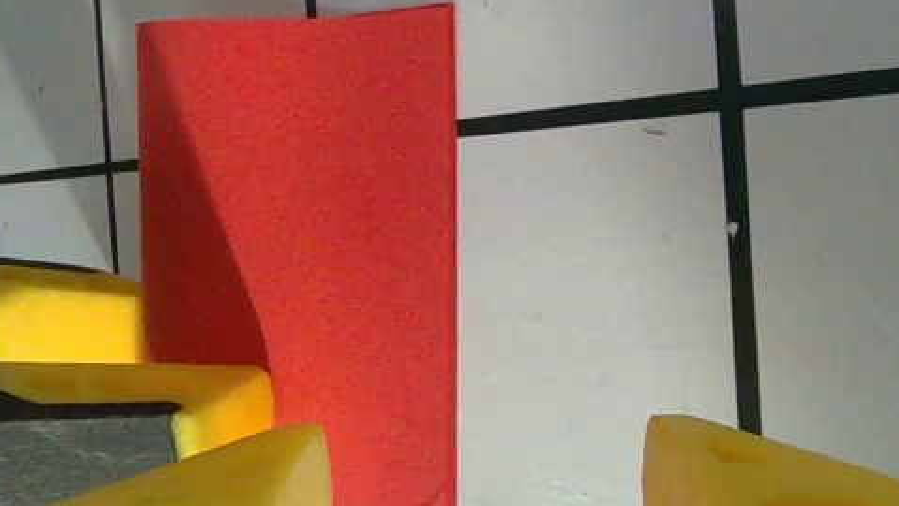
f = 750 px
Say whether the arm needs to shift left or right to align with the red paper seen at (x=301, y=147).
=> Left
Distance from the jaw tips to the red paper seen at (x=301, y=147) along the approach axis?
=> 3.8 inches
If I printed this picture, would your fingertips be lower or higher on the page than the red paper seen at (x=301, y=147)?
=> Lower
